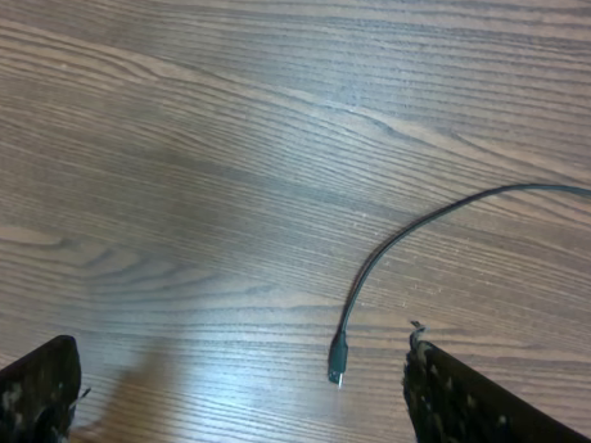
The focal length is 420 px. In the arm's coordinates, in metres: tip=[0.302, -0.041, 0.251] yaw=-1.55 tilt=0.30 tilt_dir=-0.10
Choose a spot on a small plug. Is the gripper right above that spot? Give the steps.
Small plug: pixel (338, 355)
Spot straight below the gripper: (234, 203)
Offset right in the image ~ 0.095 m
Offset up in the image ~ -0.138 m
Image right, in the arm's axes = (cos(yaw), sin(yaw)) = (cos(-1.55), sin(-1.55)) = (0.021, -1.000)
Image up, in the arm's axes = (-sin(yaw), cos(yaw)) = (1.000, 0.021)
Move = offset right * image right + offset up * image up = 0.095 * (0.021, -1.000) + (-0.138) * (1.000, 0.021) = (-0.136, -0.098) m
New position = tip + move = (0.302, -0.041) + (-0.136, -0.098) = (0.166, -0.139) m
Distance to move = sqrt((-0.136)**2 + (-0.098)**2) = 0.168 m
Lined up (within 0.02 m)? 0.168 >= 0.02, so no
